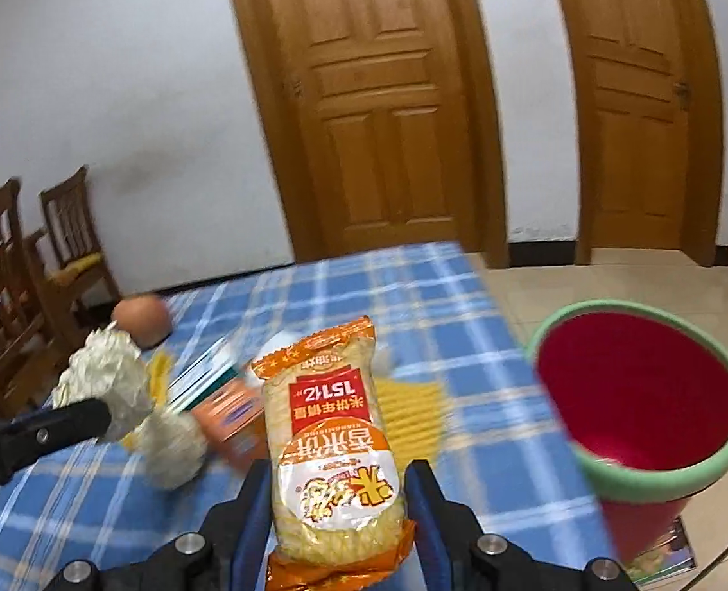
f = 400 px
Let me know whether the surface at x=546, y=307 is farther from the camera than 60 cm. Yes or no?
Yes

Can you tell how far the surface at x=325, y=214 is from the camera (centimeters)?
196.4

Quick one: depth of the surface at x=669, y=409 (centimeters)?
37.0

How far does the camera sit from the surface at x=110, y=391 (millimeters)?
150

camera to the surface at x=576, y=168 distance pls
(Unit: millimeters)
1529

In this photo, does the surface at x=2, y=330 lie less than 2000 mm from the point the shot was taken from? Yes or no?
Yes

